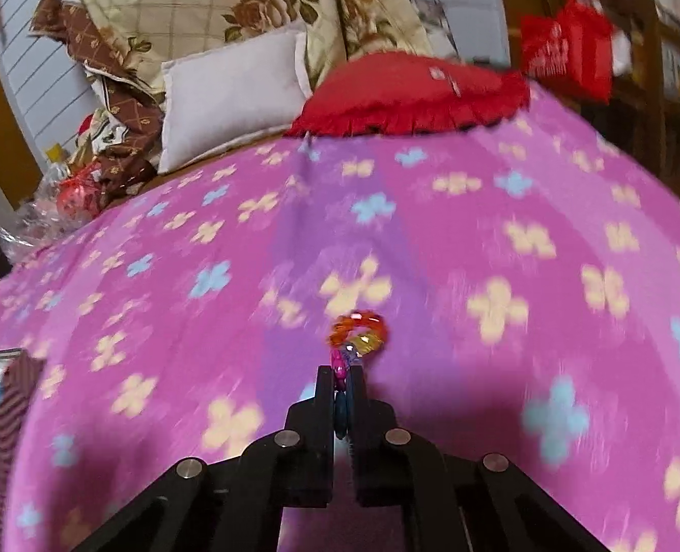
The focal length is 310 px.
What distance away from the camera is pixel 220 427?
14.8 centimetres

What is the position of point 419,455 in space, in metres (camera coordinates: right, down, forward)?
(0.021, 0.045, 0.069)

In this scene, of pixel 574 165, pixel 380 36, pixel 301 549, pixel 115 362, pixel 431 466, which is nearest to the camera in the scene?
pixel 431 466

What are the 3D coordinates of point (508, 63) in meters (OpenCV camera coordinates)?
(0.567, -0.726, 0.767)

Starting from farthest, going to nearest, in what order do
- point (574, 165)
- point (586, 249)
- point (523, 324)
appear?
point (574, 165)
point (586, 249)
point (523, 324)

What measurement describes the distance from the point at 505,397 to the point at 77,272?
1.757 ft

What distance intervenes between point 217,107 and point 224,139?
0.285 ft

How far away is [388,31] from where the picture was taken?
606 millimetres

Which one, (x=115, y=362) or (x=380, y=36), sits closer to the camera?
(x=115, y=362)

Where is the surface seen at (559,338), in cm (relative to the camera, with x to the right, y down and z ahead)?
(12.2, 3.2, 14.0)

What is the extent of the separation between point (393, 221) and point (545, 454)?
0.195m

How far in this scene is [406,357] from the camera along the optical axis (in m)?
0.158

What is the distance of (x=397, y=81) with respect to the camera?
0.389 metres

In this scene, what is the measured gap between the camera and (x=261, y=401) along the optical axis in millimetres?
157

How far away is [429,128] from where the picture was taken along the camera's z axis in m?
0.364

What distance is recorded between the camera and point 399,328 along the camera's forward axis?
172mm

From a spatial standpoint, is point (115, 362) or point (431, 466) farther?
point (115, 362)

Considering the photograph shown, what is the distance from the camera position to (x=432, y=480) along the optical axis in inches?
2.35

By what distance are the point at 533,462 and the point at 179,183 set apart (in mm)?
566

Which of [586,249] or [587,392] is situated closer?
[587,392]

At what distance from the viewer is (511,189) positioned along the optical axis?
248 mm

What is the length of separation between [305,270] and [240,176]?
0.247 m

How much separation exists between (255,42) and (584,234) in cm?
85.6
